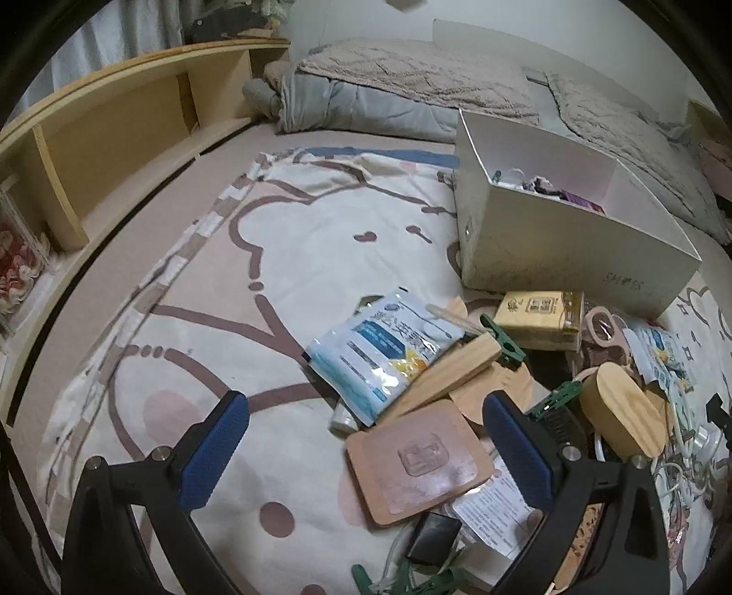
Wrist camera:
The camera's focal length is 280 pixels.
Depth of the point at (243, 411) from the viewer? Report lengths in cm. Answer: 10.4 cm
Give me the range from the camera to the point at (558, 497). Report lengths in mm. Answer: 47 mm
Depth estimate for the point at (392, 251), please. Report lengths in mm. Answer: 289 mm
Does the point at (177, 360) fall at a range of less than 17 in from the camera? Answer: yes
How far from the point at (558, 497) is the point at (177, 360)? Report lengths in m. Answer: 0.238 m
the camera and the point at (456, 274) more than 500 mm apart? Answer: no
